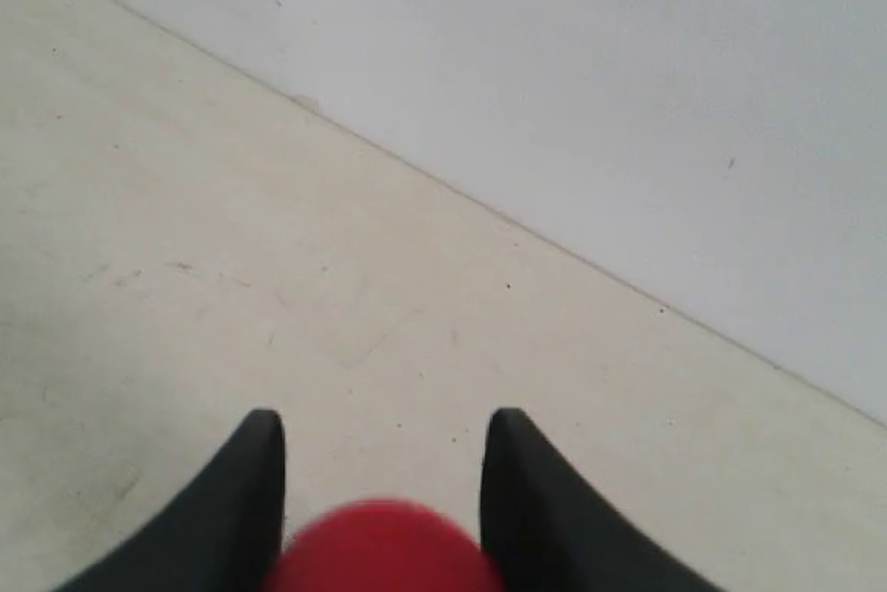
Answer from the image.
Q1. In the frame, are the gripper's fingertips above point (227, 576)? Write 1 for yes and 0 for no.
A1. 1

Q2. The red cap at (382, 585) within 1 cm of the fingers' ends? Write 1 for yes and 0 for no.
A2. 0

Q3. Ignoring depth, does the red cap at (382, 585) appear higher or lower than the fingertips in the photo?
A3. lower

